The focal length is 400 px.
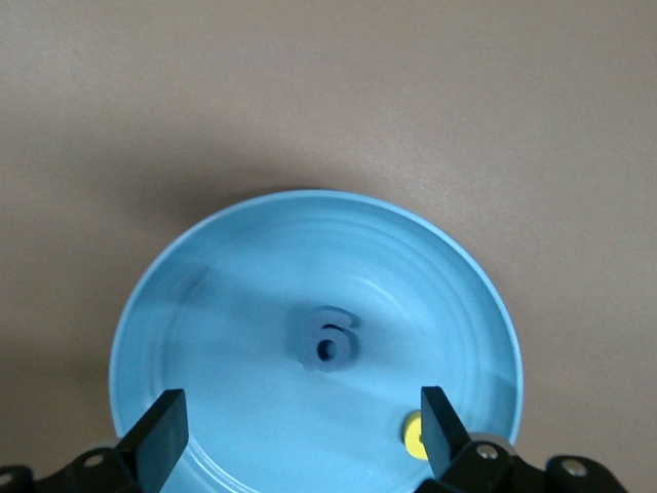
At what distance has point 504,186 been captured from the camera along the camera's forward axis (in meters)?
0.197

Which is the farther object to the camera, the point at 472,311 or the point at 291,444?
the point at 291,444

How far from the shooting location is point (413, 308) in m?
0.201

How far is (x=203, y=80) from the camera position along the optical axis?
19.1 cm

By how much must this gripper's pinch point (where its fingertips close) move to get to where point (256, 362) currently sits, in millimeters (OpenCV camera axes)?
(-28, -1, 42)

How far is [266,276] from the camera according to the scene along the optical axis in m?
0.199

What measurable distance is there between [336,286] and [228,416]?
0.297ft

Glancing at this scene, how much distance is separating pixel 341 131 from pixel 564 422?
7.73 inches

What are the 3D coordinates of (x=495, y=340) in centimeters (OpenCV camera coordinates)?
(7.9, 4.4, 19.0)

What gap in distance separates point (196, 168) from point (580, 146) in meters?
0.190

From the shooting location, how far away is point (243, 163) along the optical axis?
19.7cm

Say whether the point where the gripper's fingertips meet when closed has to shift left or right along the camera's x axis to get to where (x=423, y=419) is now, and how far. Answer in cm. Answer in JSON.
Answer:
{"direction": "right", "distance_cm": 4.4}

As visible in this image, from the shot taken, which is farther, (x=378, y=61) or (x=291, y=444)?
(x=291, y=444)

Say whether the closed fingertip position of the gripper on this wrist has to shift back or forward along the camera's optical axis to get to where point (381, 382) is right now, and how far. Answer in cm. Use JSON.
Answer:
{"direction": "forward", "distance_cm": 4.4}

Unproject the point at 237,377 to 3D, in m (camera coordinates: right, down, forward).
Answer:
(-0.049, 0.067, 0.207)

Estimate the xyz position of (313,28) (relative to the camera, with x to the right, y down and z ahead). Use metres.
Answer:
(-0.008, -0.105, 0.188)

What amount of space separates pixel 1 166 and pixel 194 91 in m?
0.105

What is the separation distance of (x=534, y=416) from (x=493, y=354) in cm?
5.6

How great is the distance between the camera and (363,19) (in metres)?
0.187

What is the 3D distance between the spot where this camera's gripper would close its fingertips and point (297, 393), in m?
0.048

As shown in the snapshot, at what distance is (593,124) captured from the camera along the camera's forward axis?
0.193 meters

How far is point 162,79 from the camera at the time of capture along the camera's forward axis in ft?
0.628

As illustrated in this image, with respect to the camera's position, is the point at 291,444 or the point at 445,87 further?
the point at 291,444

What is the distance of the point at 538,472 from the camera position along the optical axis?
0.335 ft

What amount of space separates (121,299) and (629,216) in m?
0.265
